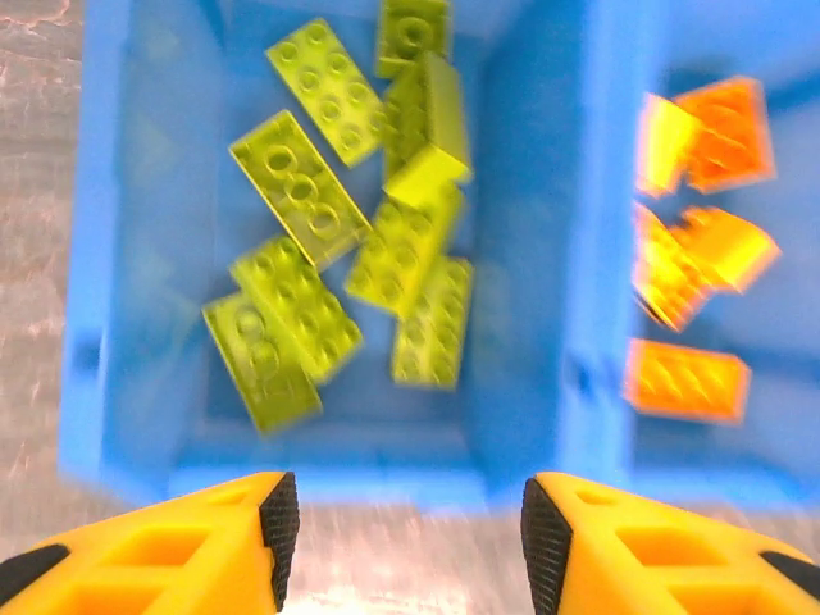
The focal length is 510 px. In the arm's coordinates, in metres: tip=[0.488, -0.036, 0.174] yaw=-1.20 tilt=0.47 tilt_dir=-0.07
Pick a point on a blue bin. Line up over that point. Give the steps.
Blue bin: pixel (577, 192)
Going straight down, the gripper lands at: (345, 370)
Offset right in the image ≈ 0.065 m
Offset up in the image ≈ 0.067 m
Image right, in the arm's axes = (cos(yaw), sin(yaw)) = (cos(-1.20), sin(-1.20)) = (0.362, -0.932)
Image up, in the arm's axes = (-sin(yaw), cos(yaw)) = (0.932, 0.362)
Move = offset right × image right + offset up × image up = 0.065 × (0.362, -0.932) + 0.067 × (0.932, 0.362) = (0.086, -0.036) m
Goal = tip + move = (0.488, -0.036) + (0.086, -0.036) = (0.574, -0.072) m
Distance to move = √(0.086² + (-0.036)²) = 0.093 m
Lined up already (within 0.02 m)? 0.093 ≥ 0.02, so no
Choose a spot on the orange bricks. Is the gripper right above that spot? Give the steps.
Orange bricks: pixel (697, 244)
Going straight down, the gripper lands at: (345, 370)
Offset right in the image ≈ 0.183 m
Offset up in the image ≈ 0.061 m
Image right, in the arm's axes = (cos(yaw), sin(yaw)) = (cos(-1.20), sin(-1.20)) = (0.362, -0.932)
Image up, in the arm's axes = (-sin(yaw), cos(yaw)) = (0.932, 0.362)
Move = offset right × image right + offset up × image up = 0.183 × (0.362, -0.932) + 0.061 × (0.932, 0.362) = (0.123, -0.148) m
Goal = tip + move = (0.488, -0.036) + (0.123, -0.148) = (0.611, -0.184) m
Distance to move = √(0.123² + (-0.148)²) = 0.192 m
Lined up (within 0.02 m)? 0.192 ≥ 0.02, so no
